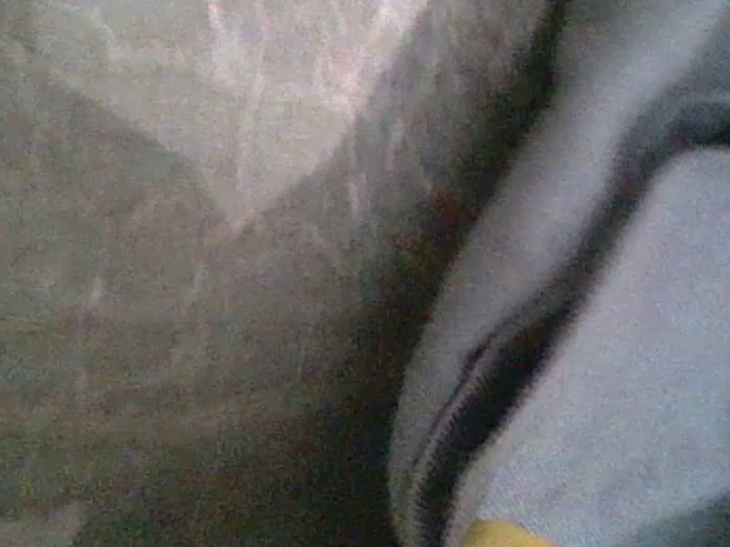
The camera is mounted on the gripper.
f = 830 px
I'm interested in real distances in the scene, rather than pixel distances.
The distance separating the spot at (163, 120) and the spot at (550, 152) is roughly 4.6 cm.
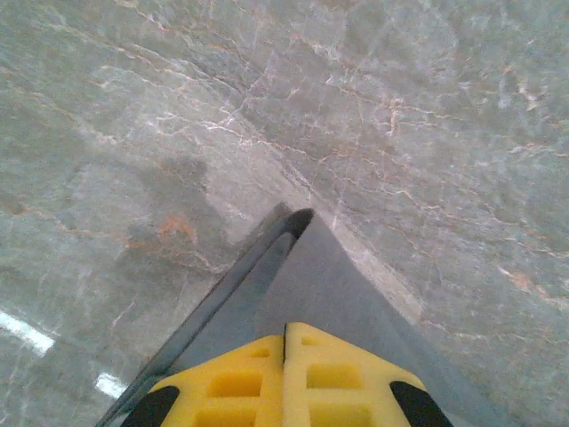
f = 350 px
The distance separating the spot at (141, 383) and the spot at (484, 21) is roughly 29.3 cm.
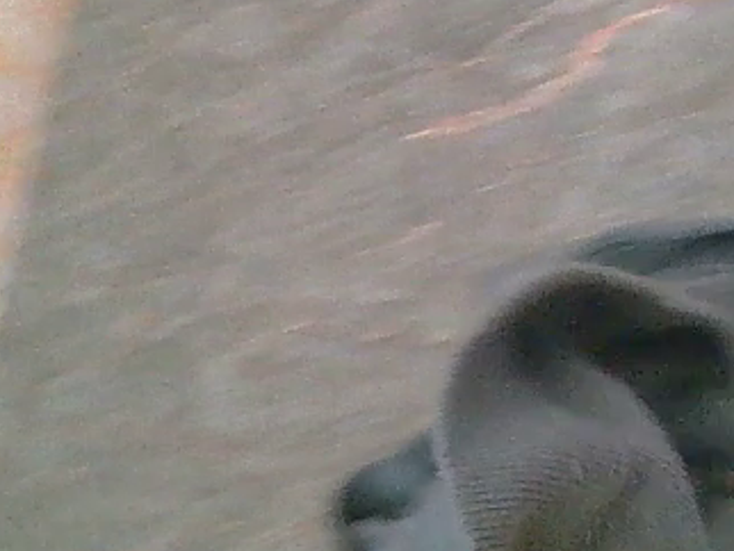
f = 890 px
The distance separating the spot at (295, 185) and the spot at (197, 467) is roughly 16.0 cm.
